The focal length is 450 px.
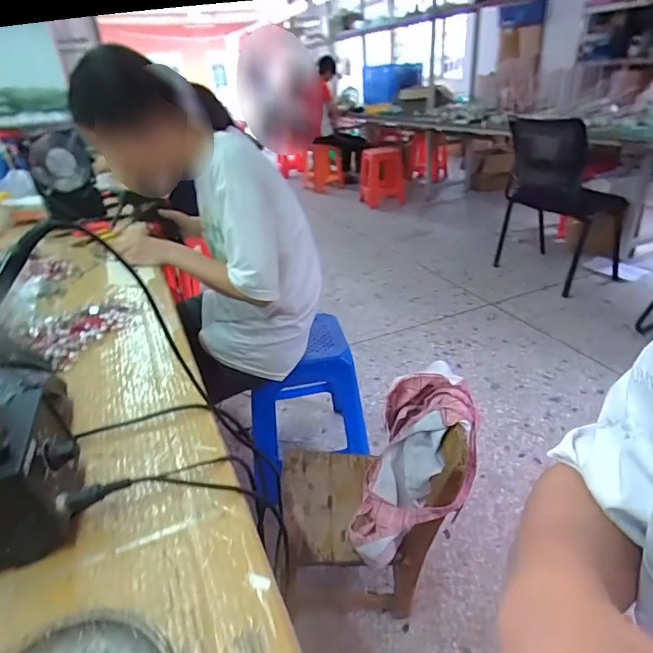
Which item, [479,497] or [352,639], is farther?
[479,497]

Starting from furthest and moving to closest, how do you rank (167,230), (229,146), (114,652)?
(167,230) → (229,146) → (114,652)

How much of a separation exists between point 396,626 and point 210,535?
0.840 m

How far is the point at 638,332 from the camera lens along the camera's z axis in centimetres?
191.2

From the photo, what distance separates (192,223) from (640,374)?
39.96 inches

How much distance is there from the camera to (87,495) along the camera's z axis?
0.370 metres

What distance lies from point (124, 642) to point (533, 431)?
146.4 centimetres

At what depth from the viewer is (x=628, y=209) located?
2.433m

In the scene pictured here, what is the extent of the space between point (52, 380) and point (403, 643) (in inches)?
35.93

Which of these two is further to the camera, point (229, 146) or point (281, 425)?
point (281, 425)

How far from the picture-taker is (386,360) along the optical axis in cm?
194.0

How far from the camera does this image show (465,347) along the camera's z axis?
1.948 m

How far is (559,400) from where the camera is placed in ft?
5.296

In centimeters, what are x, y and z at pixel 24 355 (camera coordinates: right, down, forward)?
(-34.6, 3.4, 51.8)

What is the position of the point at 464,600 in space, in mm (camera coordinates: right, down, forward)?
(318, 632, 1041)

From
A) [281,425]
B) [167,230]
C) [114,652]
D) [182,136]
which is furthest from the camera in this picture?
[281,425]

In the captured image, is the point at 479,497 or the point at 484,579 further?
the point at 479,497

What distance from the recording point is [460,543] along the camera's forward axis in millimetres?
1166

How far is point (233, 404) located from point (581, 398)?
49.11 inches

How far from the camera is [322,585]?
41.45 inches

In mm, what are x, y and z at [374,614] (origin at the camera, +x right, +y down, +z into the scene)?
(108, 650, 1018)

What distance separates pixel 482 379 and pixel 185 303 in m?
1.167

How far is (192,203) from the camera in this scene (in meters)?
1.040
